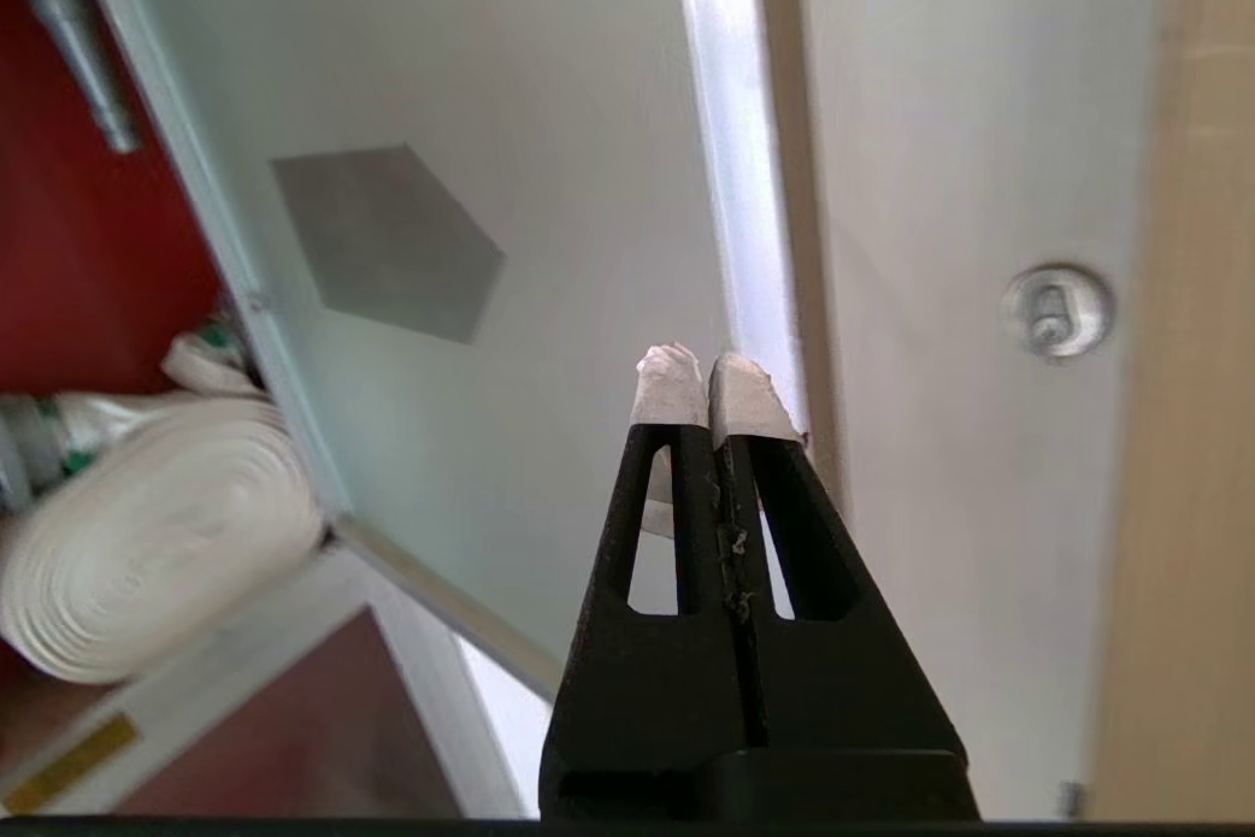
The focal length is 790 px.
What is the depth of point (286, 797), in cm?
77.6
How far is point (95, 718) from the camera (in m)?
0.640
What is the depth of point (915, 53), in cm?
39.0
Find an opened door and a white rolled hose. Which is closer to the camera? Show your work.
Opened door: pixel (466, 283), depth ≈ 45.5 cm
White rolled hose: pixel (148, 531), depth ≈ 68.2 cm
Comparison: 45.5 < 68.2
Answer: opened door
